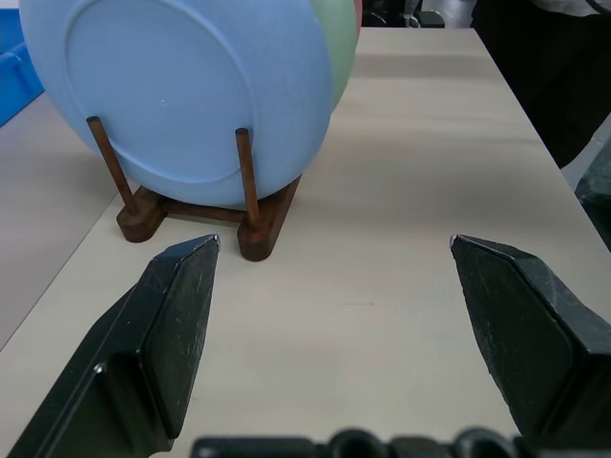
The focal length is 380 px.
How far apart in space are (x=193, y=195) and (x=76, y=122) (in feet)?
0.283

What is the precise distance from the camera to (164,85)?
0.206 meters

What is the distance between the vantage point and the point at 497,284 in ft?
0.266

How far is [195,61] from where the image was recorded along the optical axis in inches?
7.54

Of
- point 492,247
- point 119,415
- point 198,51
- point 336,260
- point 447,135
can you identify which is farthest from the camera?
point 447,135

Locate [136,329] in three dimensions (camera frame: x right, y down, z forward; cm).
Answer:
(-2.8, 1.7, 6.2)

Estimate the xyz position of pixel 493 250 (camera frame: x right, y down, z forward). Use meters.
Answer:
(0.042, 0.005, 0.085)

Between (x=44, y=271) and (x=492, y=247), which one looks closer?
(x=492, y=247)

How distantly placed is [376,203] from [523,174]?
0.138 metres

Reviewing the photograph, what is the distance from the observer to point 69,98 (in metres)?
0.229

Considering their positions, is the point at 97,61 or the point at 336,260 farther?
the point at 336,260

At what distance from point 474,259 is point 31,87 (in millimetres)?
540

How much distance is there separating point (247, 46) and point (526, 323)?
6.64 inches

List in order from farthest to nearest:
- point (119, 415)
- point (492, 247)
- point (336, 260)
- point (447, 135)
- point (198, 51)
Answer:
1. point (447, 135)
2. point (336, 260)
3. point (198, 51)
4. point (492, 247)
5. point (119, 415)

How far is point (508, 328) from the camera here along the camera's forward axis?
0.251 feet

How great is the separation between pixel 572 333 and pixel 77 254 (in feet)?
0.987

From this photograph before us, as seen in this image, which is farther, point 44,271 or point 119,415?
point 44,271

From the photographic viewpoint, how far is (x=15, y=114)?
0.432 metres

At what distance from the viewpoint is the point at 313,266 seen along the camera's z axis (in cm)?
25.8

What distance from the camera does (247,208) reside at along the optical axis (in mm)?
251

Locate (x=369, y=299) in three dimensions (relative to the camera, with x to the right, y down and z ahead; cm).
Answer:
(4.0, 4.3, 23.7)

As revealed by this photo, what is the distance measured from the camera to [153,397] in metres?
0.064
